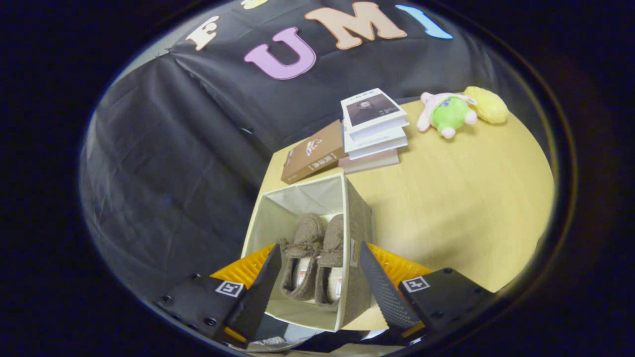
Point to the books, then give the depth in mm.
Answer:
[374, 130], 384 mm

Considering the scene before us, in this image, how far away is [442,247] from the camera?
23.1 centimetres

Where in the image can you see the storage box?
(357,218)

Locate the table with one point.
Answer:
[461, 198]

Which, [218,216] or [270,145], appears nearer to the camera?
[218,216]

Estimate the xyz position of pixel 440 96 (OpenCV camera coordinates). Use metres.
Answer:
(0.345, -0.292, 0.302)

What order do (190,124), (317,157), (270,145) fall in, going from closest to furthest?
(317,157), (190,124), (270,145)

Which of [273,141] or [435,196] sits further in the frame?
[273,141]

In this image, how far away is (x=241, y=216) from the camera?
2.543 ft

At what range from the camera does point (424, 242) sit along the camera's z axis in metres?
0.258

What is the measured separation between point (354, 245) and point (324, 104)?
78.8 cm

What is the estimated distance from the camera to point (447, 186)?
29.0 centimetres

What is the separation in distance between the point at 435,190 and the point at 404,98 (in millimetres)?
610

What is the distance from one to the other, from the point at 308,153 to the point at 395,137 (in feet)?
0.932

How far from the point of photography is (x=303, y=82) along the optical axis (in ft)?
2.123

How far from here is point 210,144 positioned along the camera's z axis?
2.280ft

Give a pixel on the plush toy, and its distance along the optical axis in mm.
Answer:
(449, 115), 290 mm

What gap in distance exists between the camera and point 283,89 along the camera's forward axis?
686mm

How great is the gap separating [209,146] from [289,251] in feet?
2.493

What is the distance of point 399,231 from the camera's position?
0.302 metres

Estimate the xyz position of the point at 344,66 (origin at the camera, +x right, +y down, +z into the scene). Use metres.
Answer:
(0.107, -0.619, 0.546)
